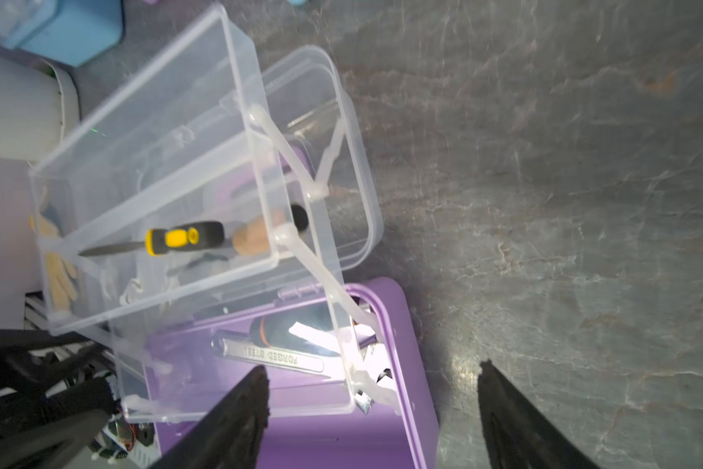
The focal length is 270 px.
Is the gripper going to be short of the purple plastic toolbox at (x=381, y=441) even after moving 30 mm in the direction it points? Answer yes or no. Yes
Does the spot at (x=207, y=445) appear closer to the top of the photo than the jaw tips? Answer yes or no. No
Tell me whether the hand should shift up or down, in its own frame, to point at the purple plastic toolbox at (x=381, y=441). Down
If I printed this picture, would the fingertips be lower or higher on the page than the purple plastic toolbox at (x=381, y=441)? Higher
